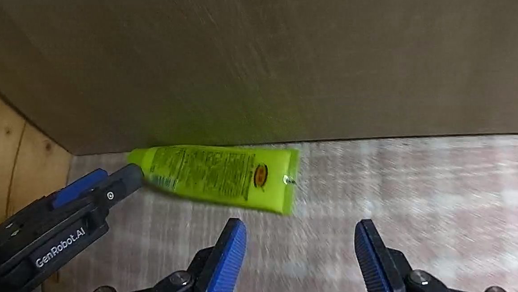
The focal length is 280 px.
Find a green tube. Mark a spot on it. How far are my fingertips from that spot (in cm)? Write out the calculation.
Where the fingertips would meet: at (301, 226), depth ≈ 12.9 cm
Green tube: at (218, 177), depth ≈ 19.0 cm
Ahead = object depth - fingertip depth = 19.0 - 12.9 = 6.1 cm
Right of the fingertips ≈ -5.8 cm
Down from the fingertips ≈ -1.7 cm
Distance = sqrt(ahead^2 + right^2 + down^2) = sqrt(6.1^2 + (-5.8)^2 + (-1.7)^2) = 8.6 cm
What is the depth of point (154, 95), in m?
0.17
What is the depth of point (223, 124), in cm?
18.9
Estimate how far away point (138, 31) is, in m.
0.12
